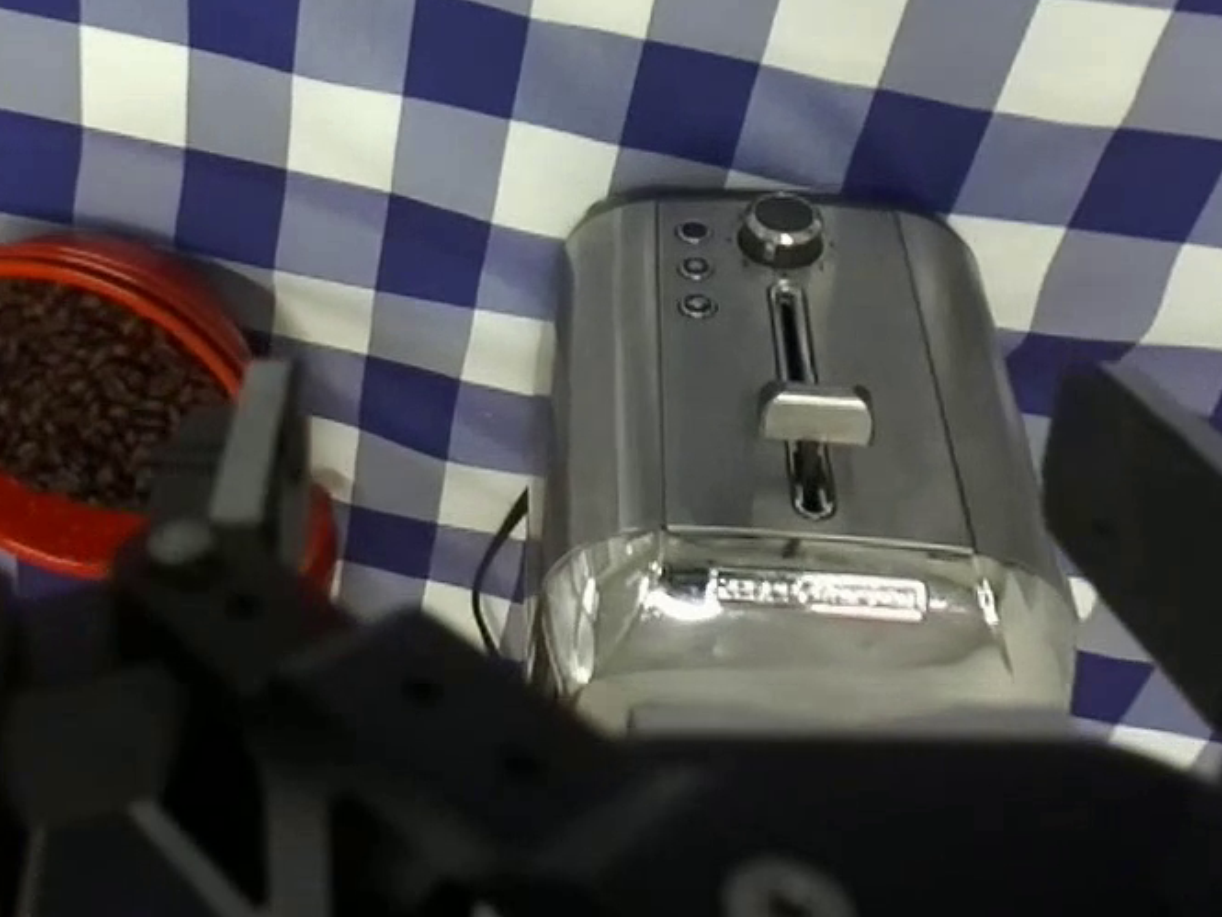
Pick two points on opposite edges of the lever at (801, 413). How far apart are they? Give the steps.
Actual size ≈ 2.9 cm
Edge pixels: (761, 411), (871, 418)
Size in pixels = √((871 - 761)² + (418 - 411)²) = 110 px
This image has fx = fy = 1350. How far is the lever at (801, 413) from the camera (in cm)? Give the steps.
Distance from the camera = focal length · actual size / size in pixels = 1350 · 2.9 / 110 = 35.6 cm
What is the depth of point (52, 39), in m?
0.504
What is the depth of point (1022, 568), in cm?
35.4
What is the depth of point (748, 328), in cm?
42.3
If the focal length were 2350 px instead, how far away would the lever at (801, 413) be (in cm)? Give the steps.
Distance from the camera = focal length · actual size / size in pixels = 2350 · 2.9 / 110 = 62.0 cm
